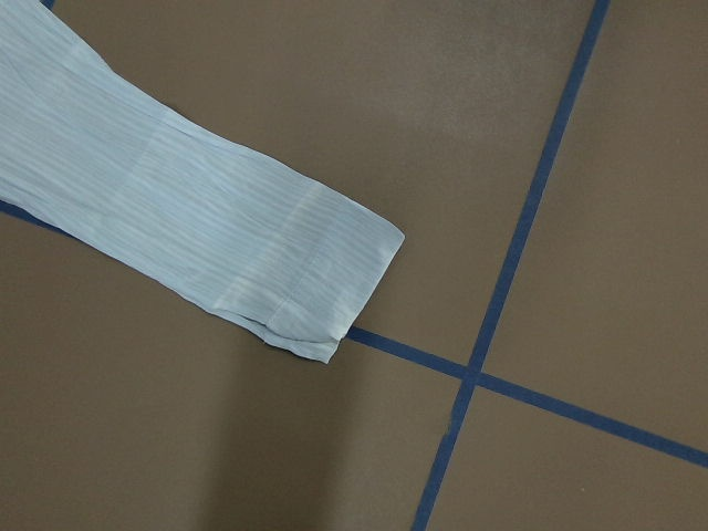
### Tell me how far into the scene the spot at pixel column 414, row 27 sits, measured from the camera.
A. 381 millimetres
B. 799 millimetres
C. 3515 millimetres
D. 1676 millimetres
A

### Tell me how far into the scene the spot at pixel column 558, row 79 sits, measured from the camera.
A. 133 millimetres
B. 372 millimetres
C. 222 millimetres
B

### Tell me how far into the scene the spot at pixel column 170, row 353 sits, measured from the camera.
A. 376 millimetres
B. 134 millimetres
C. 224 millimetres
A

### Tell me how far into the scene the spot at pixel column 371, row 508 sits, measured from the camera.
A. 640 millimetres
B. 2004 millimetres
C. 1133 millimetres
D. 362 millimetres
D

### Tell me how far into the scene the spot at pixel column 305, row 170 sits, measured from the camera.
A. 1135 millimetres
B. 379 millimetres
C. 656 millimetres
B

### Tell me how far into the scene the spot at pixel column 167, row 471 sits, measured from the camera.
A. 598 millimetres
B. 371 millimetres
B

